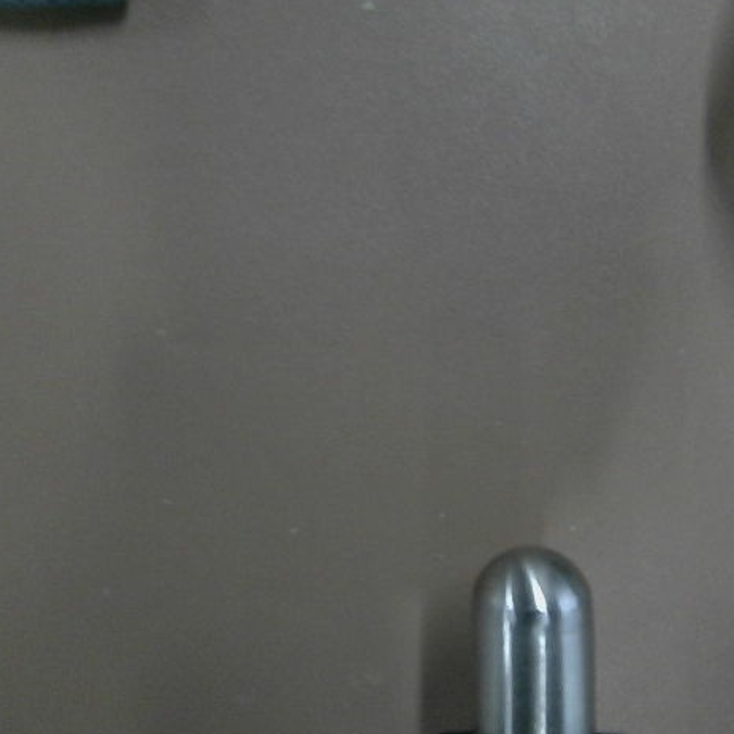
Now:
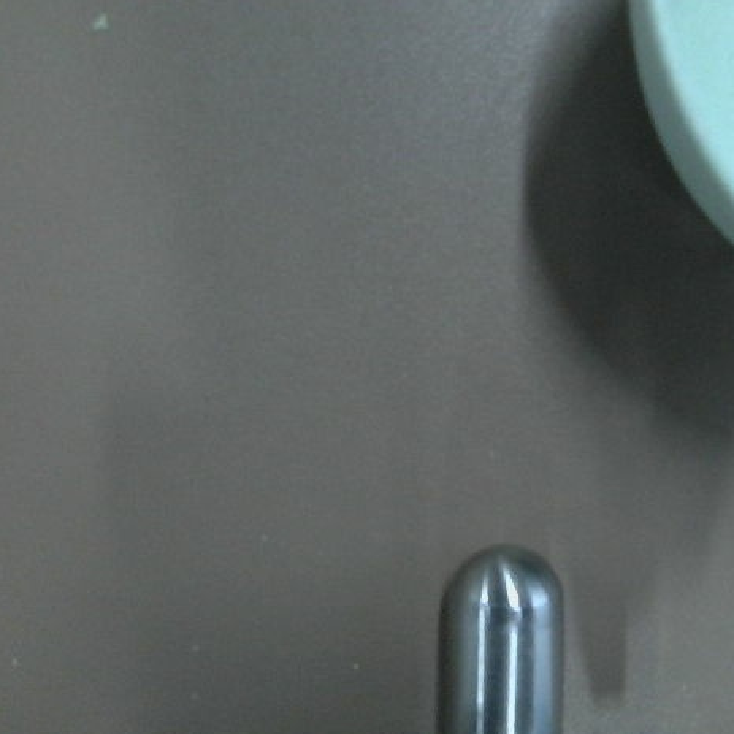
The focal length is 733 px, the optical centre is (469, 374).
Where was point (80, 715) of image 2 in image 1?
[353, 575]
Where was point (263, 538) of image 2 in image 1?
[503, 424]
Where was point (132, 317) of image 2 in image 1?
[397, 244]
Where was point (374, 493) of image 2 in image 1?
[592, 386]
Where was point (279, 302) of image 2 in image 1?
[515, 229]
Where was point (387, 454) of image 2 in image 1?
[602, 353]
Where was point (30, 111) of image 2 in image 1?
[315, 76]
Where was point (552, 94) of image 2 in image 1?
[732, 56]
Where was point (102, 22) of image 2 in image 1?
[369, 5]
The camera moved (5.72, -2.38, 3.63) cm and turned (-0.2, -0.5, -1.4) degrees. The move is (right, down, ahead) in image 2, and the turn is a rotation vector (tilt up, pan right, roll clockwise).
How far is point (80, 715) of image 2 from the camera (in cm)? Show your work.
Match in image 1: (353, 575)
Lens distortion: small
With the camera's turn undone = (353, 575) rotated by (0.2, 0.5, 1.4) degrees = (355, 569)
Shift in x = 355 - 80 = 275 px
Pixels from centre = 355 - 469 = -114 px
Depth = (focal length * move right - pixels from centre * move ahead) / shift = (733 * 5.72 - (-114) * 3.63) / 275 = (4192.76 - (-413.82)) / 275 = 4606.58 / 275 = 16.8 cm
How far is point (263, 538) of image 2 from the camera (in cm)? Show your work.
Match in image 1: (503, 424)
Lens distortion: small
With the camera's turn undone = (503, 424) rotated by (0.2, 0.5, 1.4) degrees = (508, 422)
Shift in x = 508 - 263 = 245 px
Pixels from centre = 508 - 469 = 39 px
Depth = (focal length * move right - pixels from centre * move ahead) / shift = (733 * 5.72 - 39 * 3.63) / 245 = (4192.76 - 141.57) / 245 = 4051.19 / 245 = 16.5 cm
